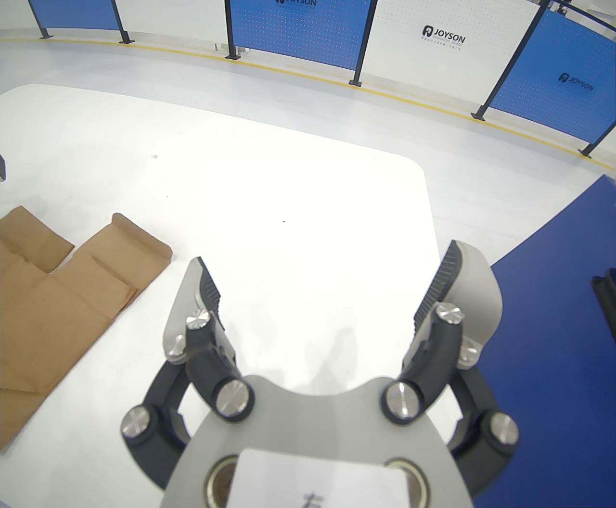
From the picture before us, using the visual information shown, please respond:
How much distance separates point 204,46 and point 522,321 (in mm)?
3995

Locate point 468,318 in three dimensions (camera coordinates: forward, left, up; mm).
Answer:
(78, -52, -25)

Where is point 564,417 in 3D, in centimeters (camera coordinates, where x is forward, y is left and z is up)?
(21.0, -24.9, -17.4)

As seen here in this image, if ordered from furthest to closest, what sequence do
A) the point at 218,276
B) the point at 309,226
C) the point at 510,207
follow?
the point at 510,207 > the point at 309,226 > the point at 218,276

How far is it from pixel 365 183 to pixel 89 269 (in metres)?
0.41

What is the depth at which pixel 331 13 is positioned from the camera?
2.22 m

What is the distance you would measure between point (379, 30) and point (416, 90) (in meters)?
0.73

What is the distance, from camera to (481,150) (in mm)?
2189

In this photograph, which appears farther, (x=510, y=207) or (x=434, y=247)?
(x=510, y=207)

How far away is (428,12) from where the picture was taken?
6.576 ft

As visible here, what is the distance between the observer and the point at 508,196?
178.3 cm

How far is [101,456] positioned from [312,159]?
1.511 ft

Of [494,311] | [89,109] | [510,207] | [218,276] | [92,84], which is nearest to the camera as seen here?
[494,311]

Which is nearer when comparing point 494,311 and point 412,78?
point 494,311

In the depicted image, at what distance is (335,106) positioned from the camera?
2.31 metres

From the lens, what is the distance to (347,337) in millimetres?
249

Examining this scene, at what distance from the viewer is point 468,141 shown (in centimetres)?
227.3

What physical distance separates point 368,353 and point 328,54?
321.2 cm

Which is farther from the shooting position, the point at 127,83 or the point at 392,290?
the point at 127,83

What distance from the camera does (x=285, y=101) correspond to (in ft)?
7.36

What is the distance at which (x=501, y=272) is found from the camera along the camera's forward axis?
1.284 ft

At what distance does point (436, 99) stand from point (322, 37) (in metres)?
1.44

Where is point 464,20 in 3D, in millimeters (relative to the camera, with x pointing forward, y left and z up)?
(1967, -1356, 2056)
